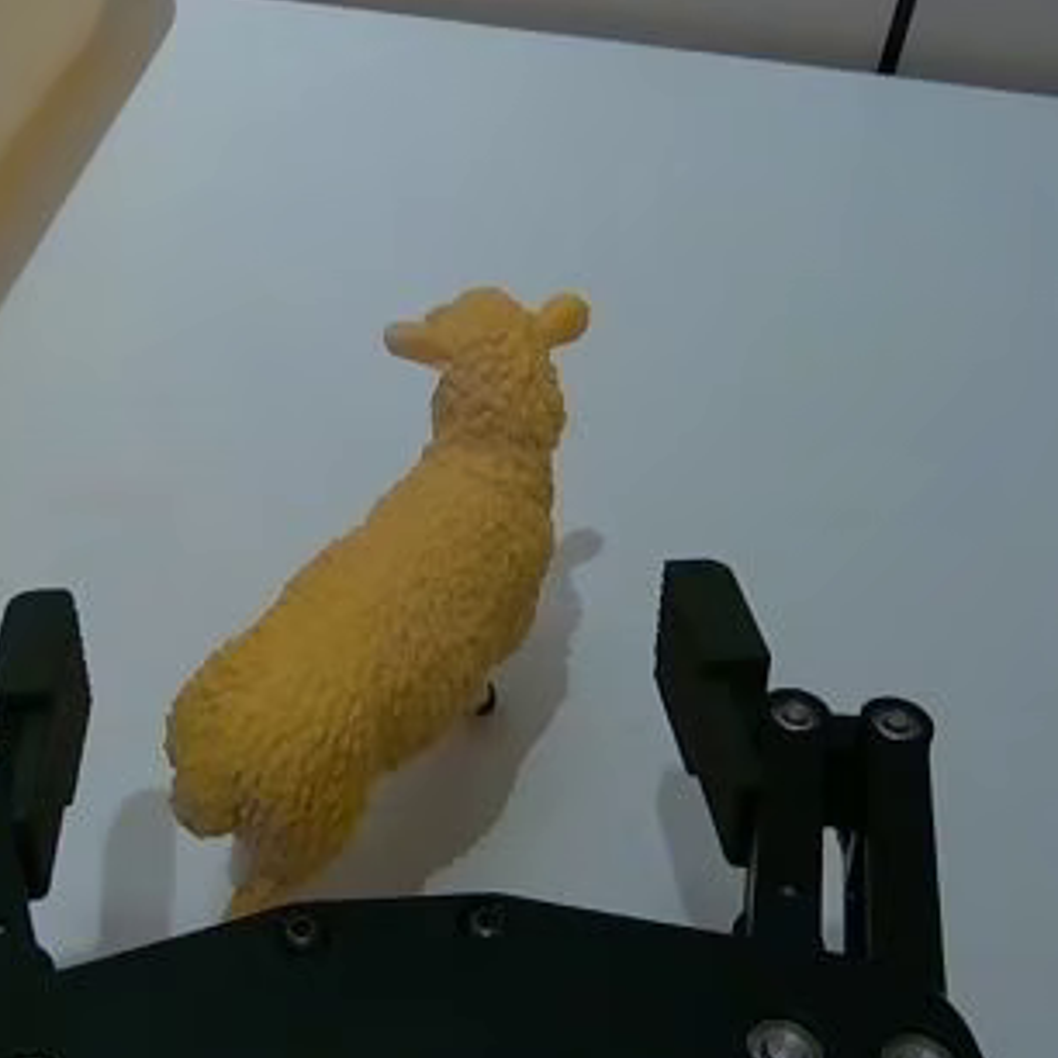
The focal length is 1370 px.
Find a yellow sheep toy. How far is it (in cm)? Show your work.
Location: (395, 586)
Opposite edges: (242, 855), (565, 295)
Span in the image = sqrt((565 - 242)**2 + (855 - 295)**2) = 646 px
True span ~ 8.8 cm
Depth = focal length * true span / span in the image = 1370 * 8.8 / 646 = 18.7 cm
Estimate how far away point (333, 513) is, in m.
0.249
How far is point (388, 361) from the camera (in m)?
0.278
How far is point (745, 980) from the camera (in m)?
0.109
